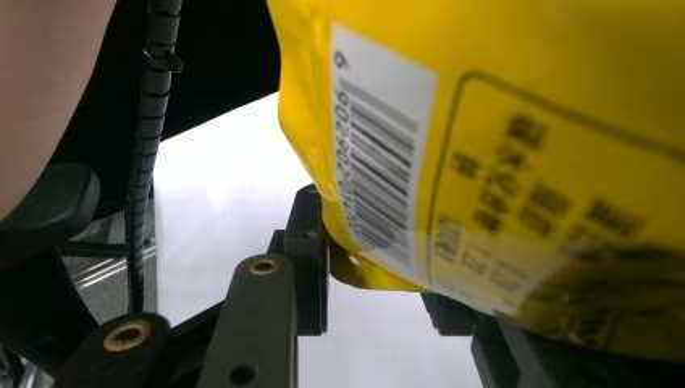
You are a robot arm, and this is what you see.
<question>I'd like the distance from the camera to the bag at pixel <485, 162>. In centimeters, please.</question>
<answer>5.3</answer>
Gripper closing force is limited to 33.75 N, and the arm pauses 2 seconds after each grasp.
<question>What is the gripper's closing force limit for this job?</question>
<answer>33.75 N</answer>
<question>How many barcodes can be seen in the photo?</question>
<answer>There is one barcode.</answer>
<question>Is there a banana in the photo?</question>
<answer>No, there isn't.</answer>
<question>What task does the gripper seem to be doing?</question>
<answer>It seems to be grasping or holding a yellow package.</answer>
